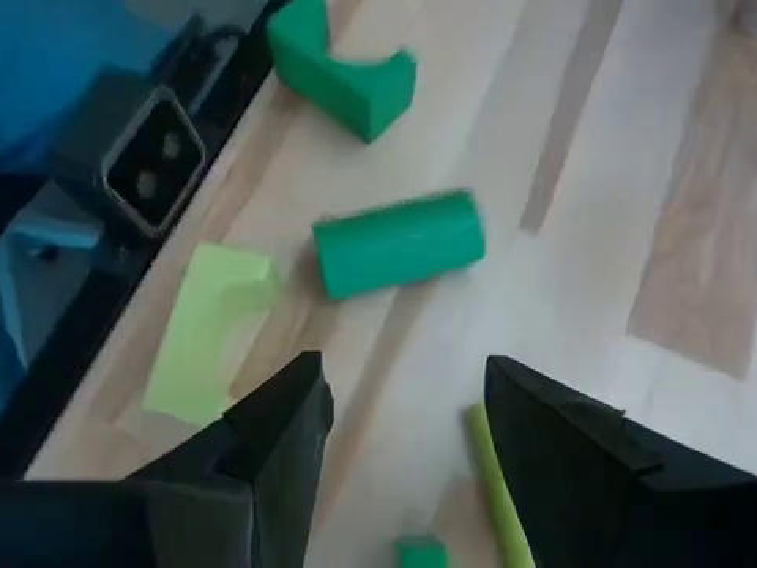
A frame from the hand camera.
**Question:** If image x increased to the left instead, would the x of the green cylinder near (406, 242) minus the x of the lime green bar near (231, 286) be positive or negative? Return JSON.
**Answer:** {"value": "negative"}

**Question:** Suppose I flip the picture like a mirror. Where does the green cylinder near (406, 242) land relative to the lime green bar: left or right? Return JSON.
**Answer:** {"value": "left"}

